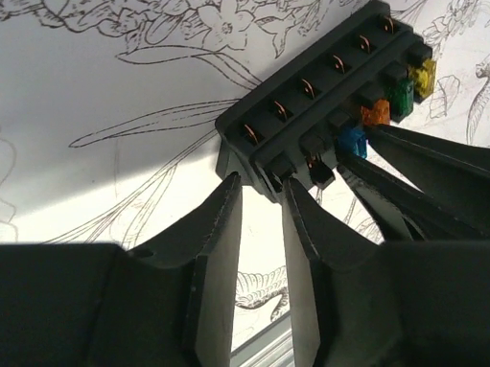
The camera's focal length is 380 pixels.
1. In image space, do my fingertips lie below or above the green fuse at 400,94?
Below
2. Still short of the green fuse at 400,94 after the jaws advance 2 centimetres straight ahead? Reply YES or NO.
YES
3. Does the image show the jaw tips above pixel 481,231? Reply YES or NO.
YES
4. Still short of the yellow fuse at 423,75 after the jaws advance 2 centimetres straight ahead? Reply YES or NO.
YES
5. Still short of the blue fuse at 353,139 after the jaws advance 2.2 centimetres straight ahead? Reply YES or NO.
NO
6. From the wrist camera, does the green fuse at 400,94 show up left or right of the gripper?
Right
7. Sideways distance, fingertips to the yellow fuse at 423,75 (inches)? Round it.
Right by 3 inches
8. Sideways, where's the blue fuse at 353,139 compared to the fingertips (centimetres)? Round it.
Right by 4 centimetres
